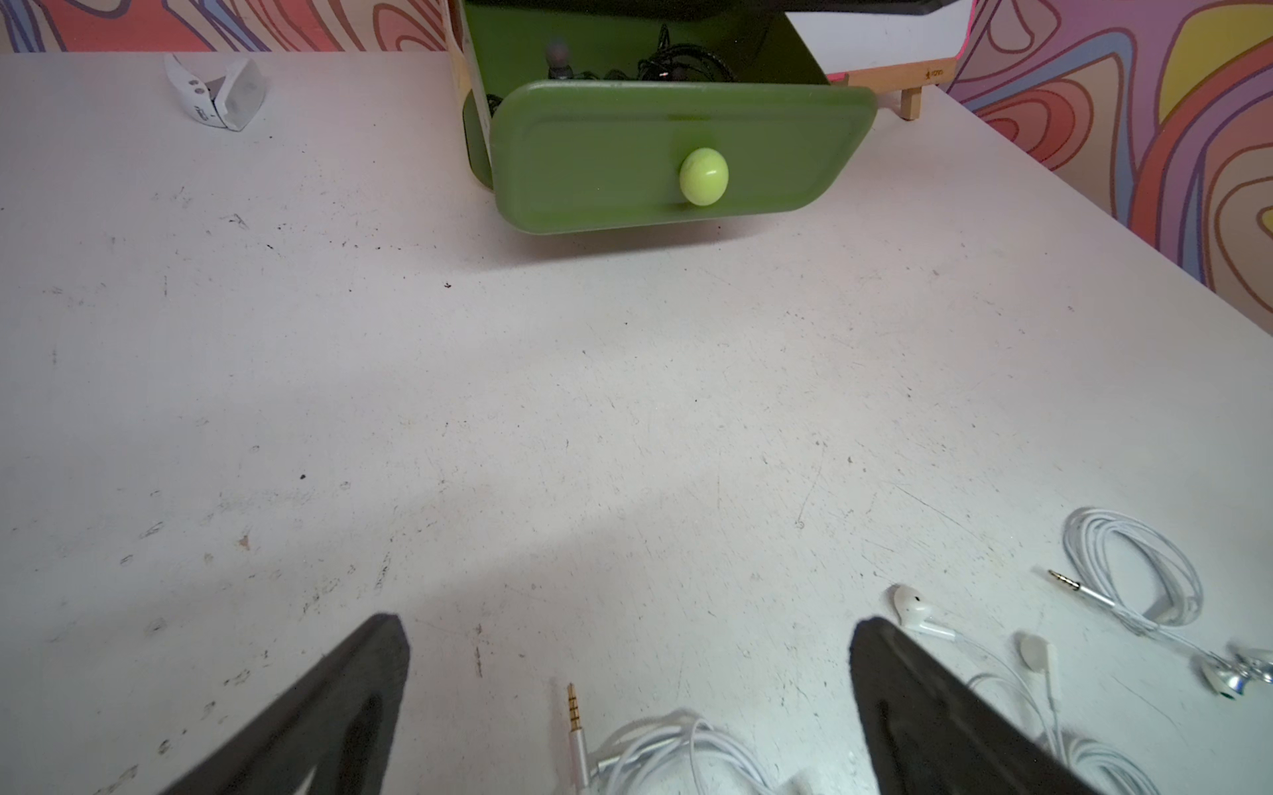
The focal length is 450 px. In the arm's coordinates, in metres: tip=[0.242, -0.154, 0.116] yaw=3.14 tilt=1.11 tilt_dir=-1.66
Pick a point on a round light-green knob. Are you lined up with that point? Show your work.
Round light-green knob: at (705, 172)
Spot straight below the gripper: (594, 687)
Gap right in the image ~ 0.032 m
Gap up in the image ~ 0.187 m
Image right, in the arm's axes = (cos(yaw), sin(yaw)) = (cos(3.14), sin(3.14)) = (-1.000, 0.002)
Image up, in the arm's axes = (-sin(yaw), cos(yaw)) = (-0.002, -1.000)
Move = gap right * image right + gap up * image up = 0.032 * (-1.000, 0.002) + 0.187 * (-0.002, -1.000) = (-0.032, -0.187) m
Goal = tip + move = (0.242, -0.154) + (-0.032, -0.187) = (0.210, -0.341) m
Distance to move = sqrt((-0.032)**2 + (-0.187)**2) = 0.190 m
Lined up (within 0.02 m)? 0.190 >= 0.02, so no
